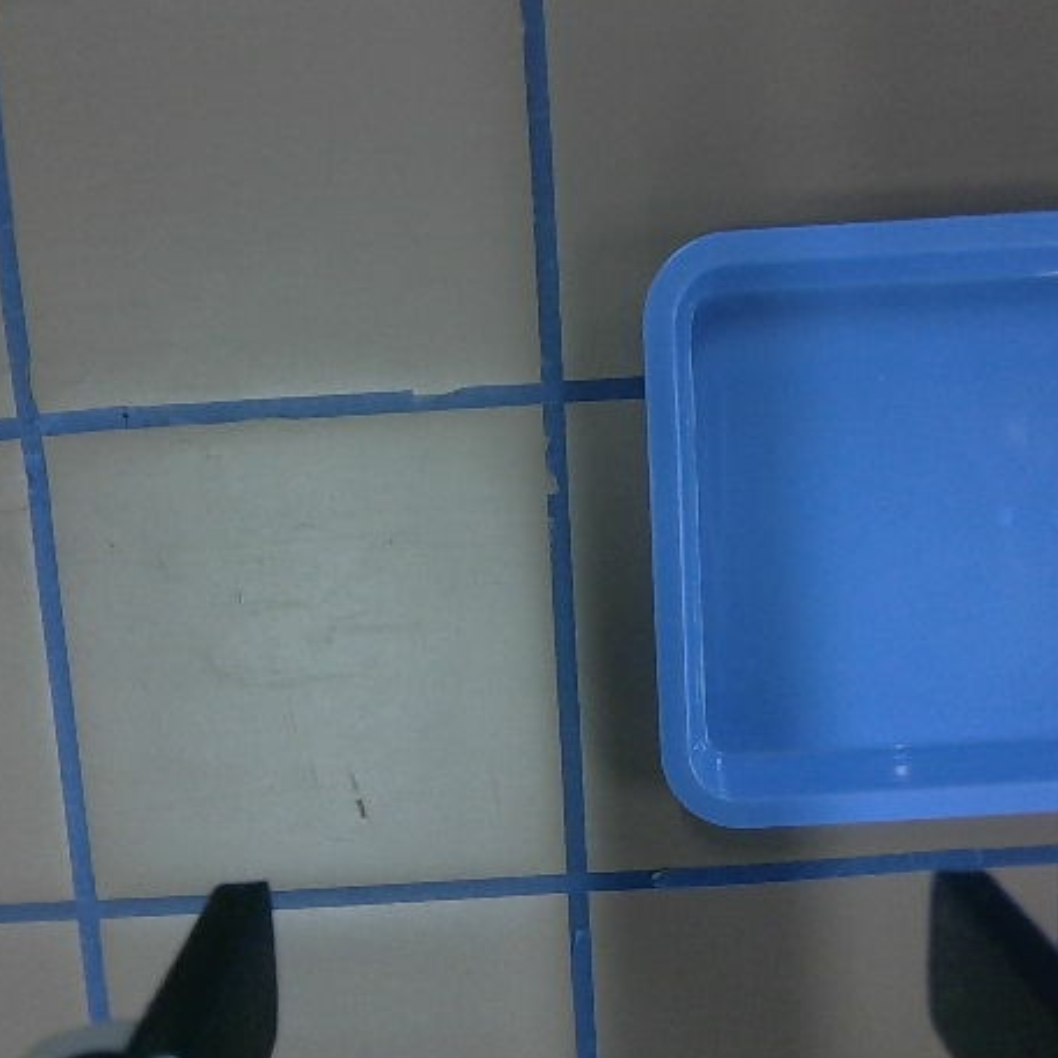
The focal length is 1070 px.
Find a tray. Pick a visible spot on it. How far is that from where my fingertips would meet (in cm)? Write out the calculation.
Where the fingertips would meet: at (592, 899), depth ~ 16.0 cm
Tray: at (970, 534), depth ~ 49.8 cm
Ahead = object depth - fingertip depth = 49.8 - 16.0 = 33.8 cm
Right of the fingertips ~ 20.0 cm
Down from the fingertips ~ -4.6 cm
Distance = sqrt(ahead**2 + right**2 + down**2) = sqrt(33.8**2 + 20.0**2 + (-4.6)**2) = 39.5 cm
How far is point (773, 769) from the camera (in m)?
0.507
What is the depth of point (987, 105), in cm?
47.3
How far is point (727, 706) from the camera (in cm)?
51.1
